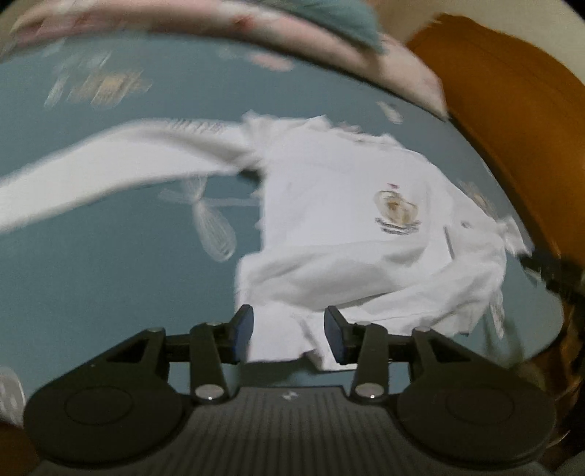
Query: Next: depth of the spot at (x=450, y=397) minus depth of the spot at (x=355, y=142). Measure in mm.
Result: -459 mm
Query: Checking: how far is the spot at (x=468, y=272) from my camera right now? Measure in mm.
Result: 308 mm
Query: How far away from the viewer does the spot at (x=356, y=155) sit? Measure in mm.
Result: 474 mm
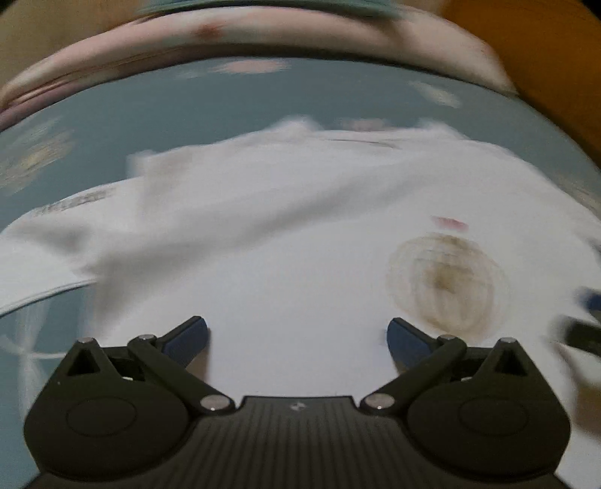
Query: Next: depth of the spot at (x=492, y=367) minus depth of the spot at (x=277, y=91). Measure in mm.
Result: -317 mm
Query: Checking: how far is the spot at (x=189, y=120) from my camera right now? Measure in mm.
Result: 310 mm
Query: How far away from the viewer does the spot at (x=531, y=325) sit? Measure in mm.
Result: 138 mm
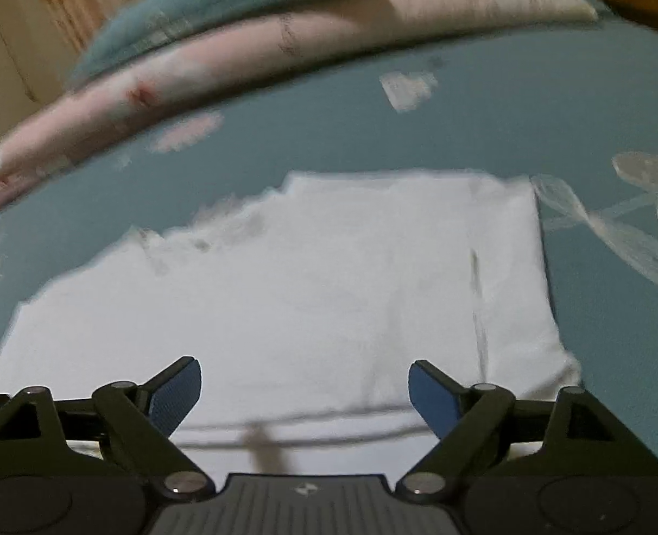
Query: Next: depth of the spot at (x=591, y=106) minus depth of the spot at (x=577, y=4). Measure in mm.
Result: -204 mm
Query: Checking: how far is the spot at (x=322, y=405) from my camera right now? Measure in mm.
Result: 162 mm
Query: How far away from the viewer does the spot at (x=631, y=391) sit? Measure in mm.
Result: 130 mm
